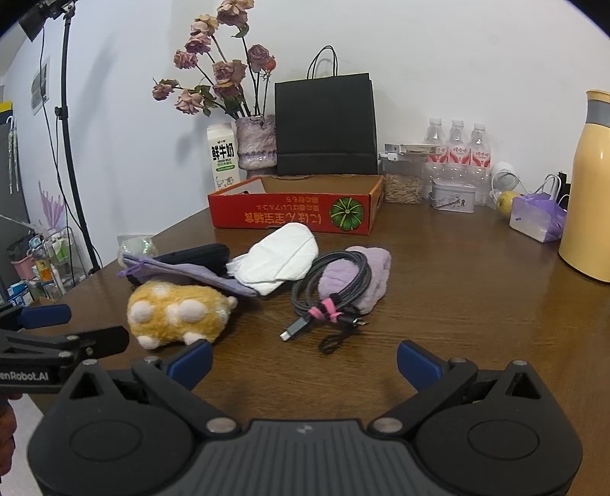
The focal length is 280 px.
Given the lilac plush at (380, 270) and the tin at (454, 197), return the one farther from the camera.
The tin
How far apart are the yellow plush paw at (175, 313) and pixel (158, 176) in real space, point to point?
Approximately 0.983 m
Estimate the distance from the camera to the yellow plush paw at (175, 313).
Approximately 0.229 m
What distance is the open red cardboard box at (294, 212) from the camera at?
Approximately 0.498 m
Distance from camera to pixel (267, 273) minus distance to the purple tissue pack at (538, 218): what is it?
Approximately -0.101 m
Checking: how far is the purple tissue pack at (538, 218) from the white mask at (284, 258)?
Approximately 0.500 m
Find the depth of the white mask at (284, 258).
Approximately 0.329 m
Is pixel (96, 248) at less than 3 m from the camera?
Yes
